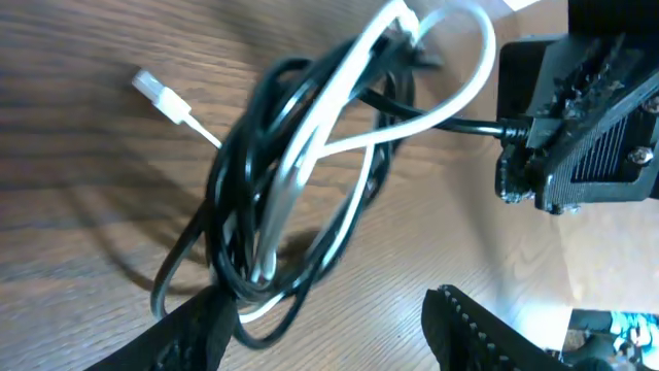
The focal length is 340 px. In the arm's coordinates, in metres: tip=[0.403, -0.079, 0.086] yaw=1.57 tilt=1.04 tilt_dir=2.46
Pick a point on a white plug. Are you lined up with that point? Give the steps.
White plug: pixel (166, 99)
Going straight down, the gripper lands at: (180, 293)
Offset right in the image ≈ -0.022 m
Offset up in the image ≈ 0.091 m
Image right, in the arm's axes = (cos(yaw), sin(yaw)) = (cos(1.57), sin(1.57)) = (0.001, 1.000)
Image up, in the arm's axes = (-sin(yaw), cos(yaw)) = (-1.000, 0.001)
Move = offset right * image right + offset up * image up = -0.022 * (0.001, 1.000) + 0.091 * (-1.000, 0.001) = (-0.091, -0.022) m
Target = tip + move = (0.403, -0.079) + (-0.091, -0.022) = (0.312, -0.101) m
Distance to move = sqrt((-0.091)^2 + (-0.022)^2) = 0.094 m
Lined up (within 0.02 m)? 0.094 >= 0.02, so no
